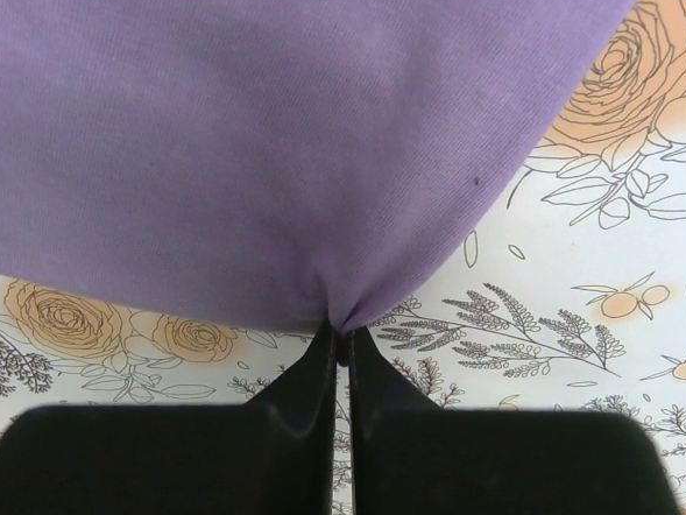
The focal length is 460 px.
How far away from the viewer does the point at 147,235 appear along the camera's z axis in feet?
0.415

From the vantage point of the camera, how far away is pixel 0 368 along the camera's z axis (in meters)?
0.165

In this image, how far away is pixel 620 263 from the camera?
0.444ft

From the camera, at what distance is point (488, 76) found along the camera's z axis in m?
0.100

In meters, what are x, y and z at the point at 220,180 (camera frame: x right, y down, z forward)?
(-0.031, -0.020, 0.118)

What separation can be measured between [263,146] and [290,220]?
0.022m

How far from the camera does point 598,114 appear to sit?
11.0cm

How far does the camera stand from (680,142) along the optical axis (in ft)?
0.374

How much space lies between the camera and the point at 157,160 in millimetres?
114

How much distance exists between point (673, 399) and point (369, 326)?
0.124 m

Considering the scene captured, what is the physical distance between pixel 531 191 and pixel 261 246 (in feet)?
0.248

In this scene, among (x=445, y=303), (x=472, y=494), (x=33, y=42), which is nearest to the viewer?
(x=472, y=494)

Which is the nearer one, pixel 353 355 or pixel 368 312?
pixel 353 355

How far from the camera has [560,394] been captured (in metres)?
0.170

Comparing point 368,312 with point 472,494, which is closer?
point 472,494

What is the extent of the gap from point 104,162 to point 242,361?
0.081 m

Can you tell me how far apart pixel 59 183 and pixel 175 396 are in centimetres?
9.2

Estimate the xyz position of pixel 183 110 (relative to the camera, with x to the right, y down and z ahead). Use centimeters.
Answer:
(-3.7, -3.4, 10.7)

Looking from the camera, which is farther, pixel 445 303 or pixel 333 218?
pixel 445 303

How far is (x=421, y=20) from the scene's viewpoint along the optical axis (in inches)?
3.81

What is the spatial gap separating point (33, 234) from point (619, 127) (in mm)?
155

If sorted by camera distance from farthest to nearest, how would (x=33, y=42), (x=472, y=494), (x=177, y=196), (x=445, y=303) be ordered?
(x=445, y=303), (x=177, y=196), (x=33, y=42), (x=472, y=494)

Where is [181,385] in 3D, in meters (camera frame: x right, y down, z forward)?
(-0.060, 0.047, 0.169)
